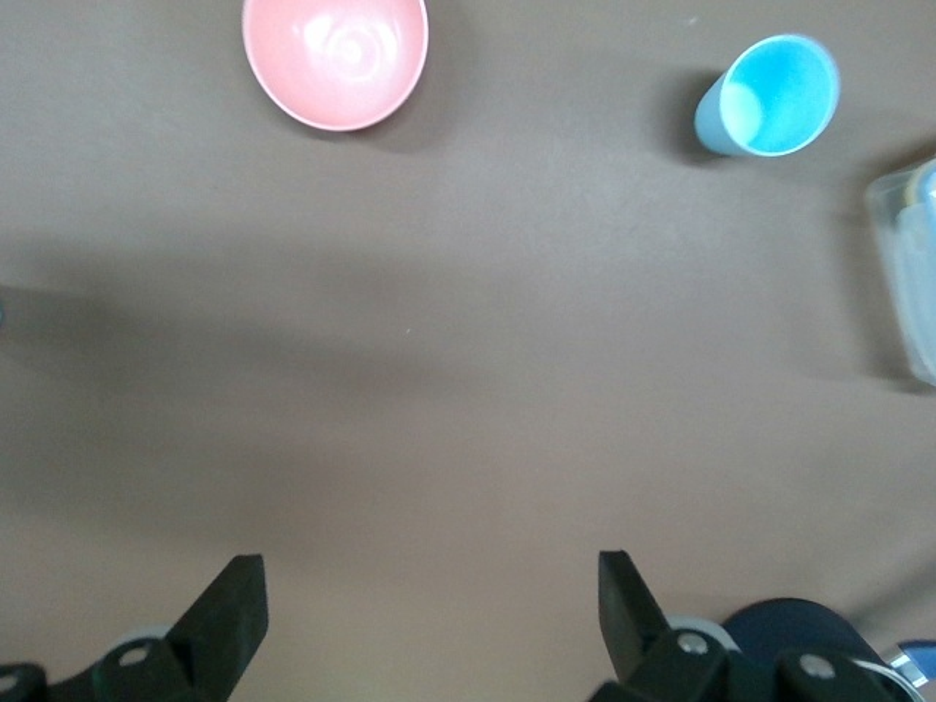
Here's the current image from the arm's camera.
gripper line to the pink bowl at x=340, y=62, vertical (wrist cam): 25.8 cm up
gripper line to the cup at x=771, y=103, vertical (wrist cam): 22.1 cm up
the pink bowl at x=340, y=62 distance from lens: 45.1 cm
the cup at x=771, y=103 sideways correction: 24.6 cm to the right
the pink bowl at x=340, y=62 left/right of gripper: left
remaining stroke from fingertips to the cup at x=771, y=103: 29.7 cm
